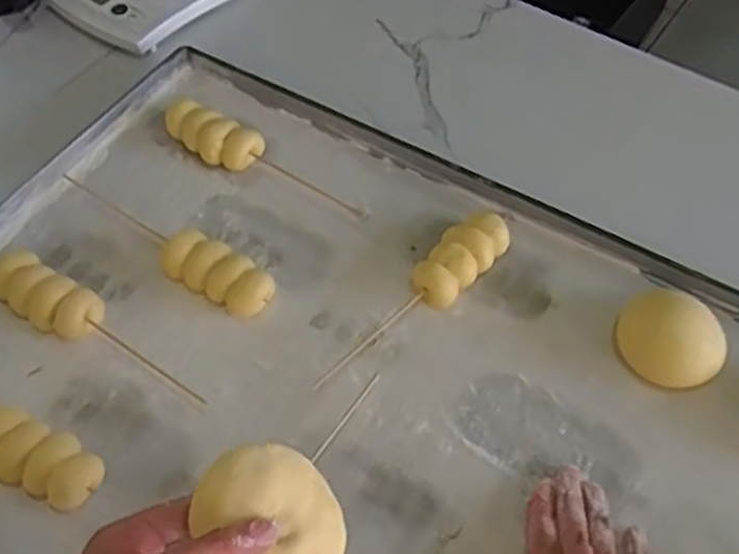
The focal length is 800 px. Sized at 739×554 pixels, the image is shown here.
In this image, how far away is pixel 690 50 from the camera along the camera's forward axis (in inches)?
78.36

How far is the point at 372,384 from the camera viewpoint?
20.09 inches

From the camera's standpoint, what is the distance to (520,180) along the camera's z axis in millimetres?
661

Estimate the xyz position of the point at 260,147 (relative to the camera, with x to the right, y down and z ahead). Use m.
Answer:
(-0.084, -0.100, 0.612)

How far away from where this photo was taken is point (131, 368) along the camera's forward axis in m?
0.515

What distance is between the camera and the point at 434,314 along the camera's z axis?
1.771 ft

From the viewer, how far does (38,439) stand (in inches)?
18.24

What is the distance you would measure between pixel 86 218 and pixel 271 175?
14.1cm

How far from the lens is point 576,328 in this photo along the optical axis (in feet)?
1.768

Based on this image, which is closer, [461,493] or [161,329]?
[461,493]

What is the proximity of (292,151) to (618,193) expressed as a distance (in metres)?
0.272

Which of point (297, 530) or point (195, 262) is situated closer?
point (297, 530)

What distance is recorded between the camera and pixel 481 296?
0.551m

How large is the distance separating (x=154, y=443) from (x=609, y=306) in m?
0.313

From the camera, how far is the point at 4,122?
65.3cm

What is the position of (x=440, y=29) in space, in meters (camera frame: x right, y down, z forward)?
(0.064, -0.224, 0.722)

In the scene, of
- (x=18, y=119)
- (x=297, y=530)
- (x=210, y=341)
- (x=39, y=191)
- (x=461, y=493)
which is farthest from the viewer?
(x=18, y=119)

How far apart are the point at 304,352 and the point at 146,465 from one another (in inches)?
4.80

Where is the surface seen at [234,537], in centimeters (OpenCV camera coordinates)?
(-5.9, 11.3, 34.5)

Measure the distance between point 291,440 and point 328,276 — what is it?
12.9 cm

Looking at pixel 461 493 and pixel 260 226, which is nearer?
pixel 461 493

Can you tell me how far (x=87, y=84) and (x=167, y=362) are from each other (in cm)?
29.4

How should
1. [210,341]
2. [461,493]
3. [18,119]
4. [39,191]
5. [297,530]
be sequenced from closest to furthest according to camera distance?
1. [297,530]
2. [461,493]
3. [210,341]
4. [39,191]
5. [18,119]
